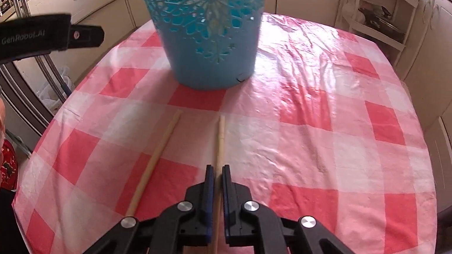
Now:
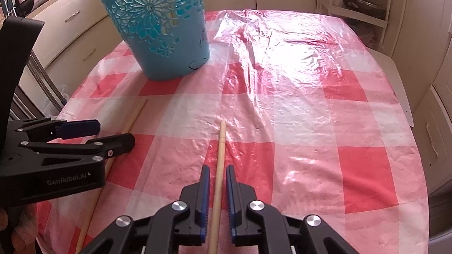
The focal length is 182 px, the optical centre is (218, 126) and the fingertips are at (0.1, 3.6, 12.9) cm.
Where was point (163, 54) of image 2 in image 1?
[211, 60]
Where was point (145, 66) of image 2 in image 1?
[180, 68]
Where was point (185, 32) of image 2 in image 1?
[244, 37]
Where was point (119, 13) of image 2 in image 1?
out of view
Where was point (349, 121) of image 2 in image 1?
[393, 167]
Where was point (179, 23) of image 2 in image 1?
[241, 24]
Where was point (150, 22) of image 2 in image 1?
[206, 15]
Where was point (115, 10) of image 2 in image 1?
out of view
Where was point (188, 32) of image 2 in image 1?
[247, 37]
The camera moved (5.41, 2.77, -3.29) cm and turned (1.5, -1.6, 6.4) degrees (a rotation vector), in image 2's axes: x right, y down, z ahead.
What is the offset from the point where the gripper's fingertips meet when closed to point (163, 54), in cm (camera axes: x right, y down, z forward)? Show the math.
Match in image 1: (211, 60)
Lens distortion: too large to triangulate
Depth ≈ 18.8 cm
Right of the camera ≈ -6.3 cm
Down from the camera ≈ -8.2 cm
Offset = (right, down, depth) − fingertips = (-6.3, -8.2, 18.8) − (0.1, 3.6, 12.9) = (-6.4, -11.8, 5.9) cm
Is that point where the fingertips would close? no
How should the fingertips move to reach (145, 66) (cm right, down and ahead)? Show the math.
Match in image 1: (180, 68)
Lens distortion: too large to triangulate
Depth ≈ 20.8 cm
Right of the camera ≈ -9.2 cm
Down from the camera ≈ -7.6 cm
Offset = (right, down, depth) − fingertips = (-9.2, -7.6, 20.8) − (0.1, 3.6, 12.9) = (-9.3, -11.2, 7.9) cm
Is that point where the fingertips would close? no
